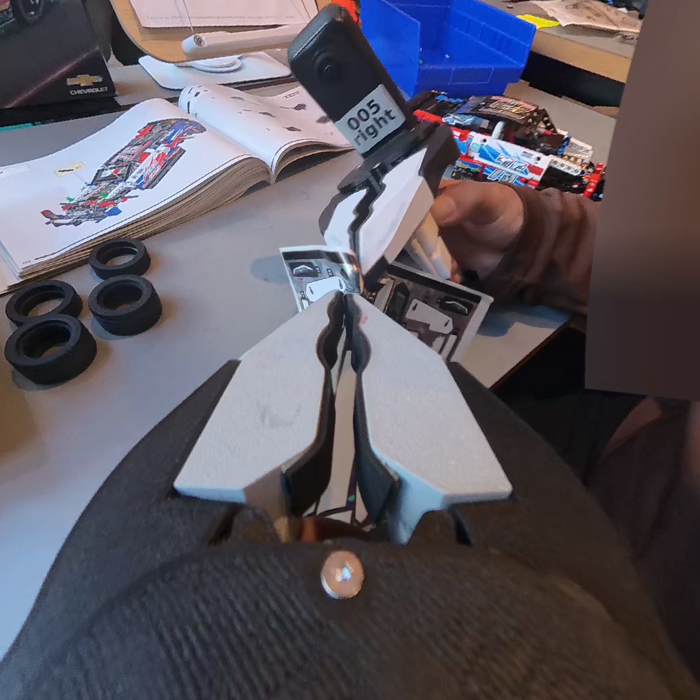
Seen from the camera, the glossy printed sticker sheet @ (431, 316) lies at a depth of 16 cm.
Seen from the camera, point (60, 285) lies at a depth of 26 cm.
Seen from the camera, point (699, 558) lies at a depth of 20 cm.
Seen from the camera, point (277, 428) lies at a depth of 8 cm.
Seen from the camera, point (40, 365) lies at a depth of 21 cm.
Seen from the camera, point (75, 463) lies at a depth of 21 cm.
